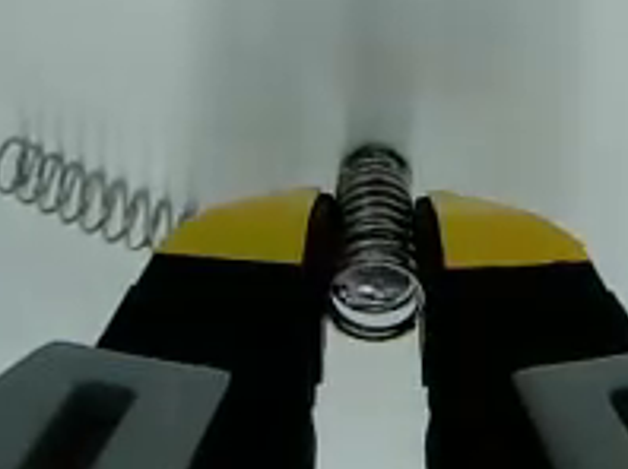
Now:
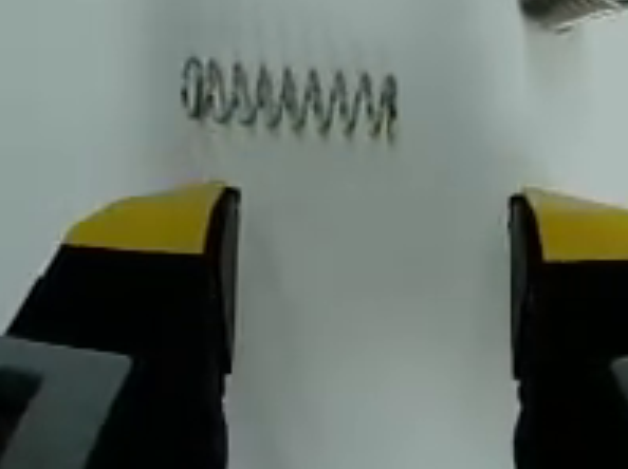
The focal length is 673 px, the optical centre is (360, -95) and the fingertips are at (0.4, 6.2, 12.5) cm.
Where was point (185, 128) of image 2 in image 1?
[6, 198]
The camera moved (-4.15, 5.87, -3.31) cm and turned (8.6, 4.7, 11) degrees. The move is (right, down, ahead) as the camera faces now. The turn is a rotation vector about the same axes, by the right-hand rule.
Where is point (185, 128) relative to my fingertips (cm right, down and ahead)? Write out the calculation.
Same point in image 1: (6, 198)
Lens distortion: too large to triangulate
Depth by eye ≈ 16.1 cm
Right of the camera ≈ -4.5 cm
Down from the camera ≈ 5.7 cm
From the fingertips = (right, down, depth) - fingertips = (-4.5, 5.7, 16.1) - (0.4, 6.2, 12.5) = (-4.9, -0.5, 3.6) cm
Between the fingers? no
